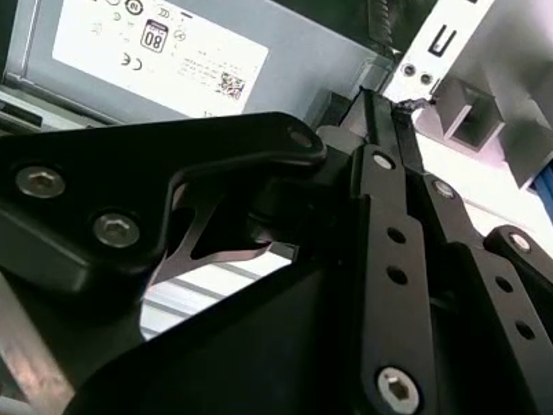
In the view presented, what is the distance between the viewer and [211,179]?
9.7 cm

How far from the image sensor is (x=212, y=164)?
3.79 inches

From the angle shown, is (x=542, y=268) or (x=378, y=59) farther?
(x=378, y=59)

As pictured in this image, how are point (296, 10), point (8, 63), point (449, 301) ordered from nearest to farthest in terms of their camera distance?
1. point (449, 301)
2. point (296, 10)
3. point (8, 63)

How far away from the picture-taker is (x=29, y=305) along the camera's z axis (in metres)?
0.075

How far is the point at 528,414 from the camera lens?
0.218 feet

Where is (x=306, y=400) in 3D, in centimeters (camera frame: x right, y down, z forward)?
(0.4, 2.3, 6.8)

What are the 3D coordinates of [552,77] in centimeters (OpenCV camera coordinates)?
(18.6, -8.7, 34.3)

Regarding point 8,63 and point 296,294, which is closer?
point 296,294

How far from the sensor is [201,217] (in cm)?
10.4

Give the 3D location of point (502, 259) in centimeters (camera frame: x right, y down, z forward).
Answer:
(4.3, 1.0, 10.0)

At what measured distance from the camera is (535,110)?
36.4 cm

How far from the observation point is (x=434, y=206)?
4.50 inches

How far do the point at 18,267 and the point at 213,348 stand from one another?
2.8 centimetres

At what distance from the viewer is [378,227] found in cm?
9.2

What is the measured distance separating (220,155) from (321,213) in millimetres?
27

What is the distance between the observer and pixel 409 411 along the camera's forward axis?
0.206ft

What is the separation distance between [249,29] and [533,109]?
25.0cm

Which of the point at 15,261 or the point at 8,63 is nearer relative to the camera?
the point at 15,261

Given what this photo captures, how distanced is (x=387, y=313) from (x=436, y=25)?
134 mm

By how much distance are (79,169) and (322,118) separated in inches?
5.58

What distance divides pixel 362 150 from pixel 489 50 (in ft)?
0.879

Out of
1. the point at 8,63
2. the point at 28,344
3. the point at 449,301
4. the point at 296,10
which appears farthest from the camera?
the point at 8,63
